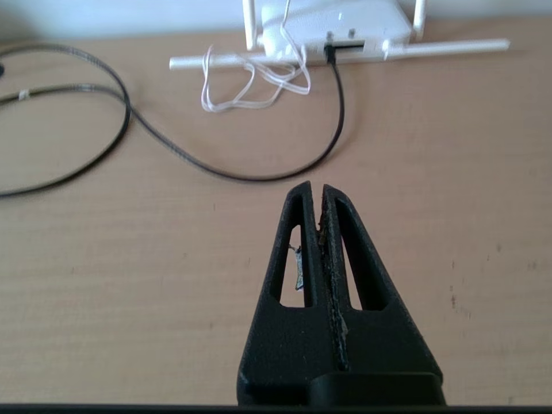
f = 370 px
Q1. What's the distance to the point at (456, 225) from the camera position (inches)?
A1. 13.3 inches

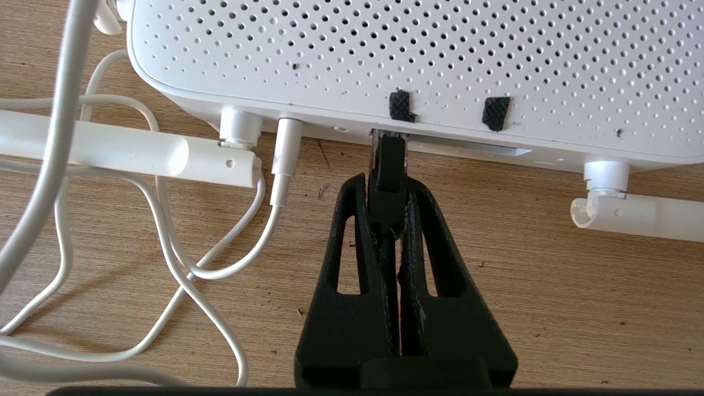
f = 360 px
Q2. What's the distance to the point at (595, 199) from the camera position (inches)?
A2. 5.8 inches

